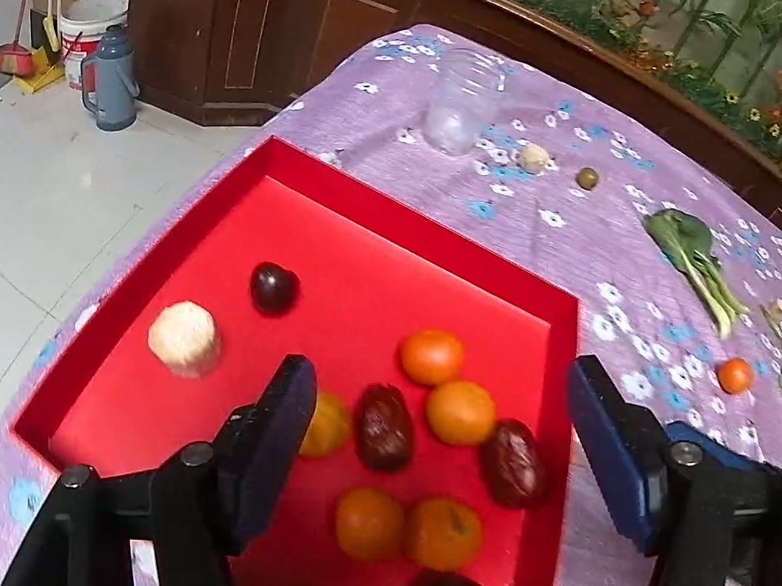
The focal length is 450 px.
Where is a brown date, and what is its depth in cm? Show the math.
Pixel: (384, 429)
Opposite edges: (354, 427), (413, 427)
Size in the image = 413 − 354 = 59 px
Physical size ≈ 2.7 cm
Depth = focal length × physical size / size in the image = 450 × 2.7 / 59 = 20.6 cm
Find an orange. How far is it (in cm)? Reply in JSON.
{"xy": [445, 535], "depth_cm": 16.0}
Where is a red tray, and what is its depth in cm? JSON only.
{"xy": [384, 273], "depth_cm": 28.1}
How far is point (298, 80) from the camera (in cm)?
144.3
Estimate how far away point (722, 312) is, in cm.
40.4
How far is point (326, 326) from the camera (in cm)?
23.9
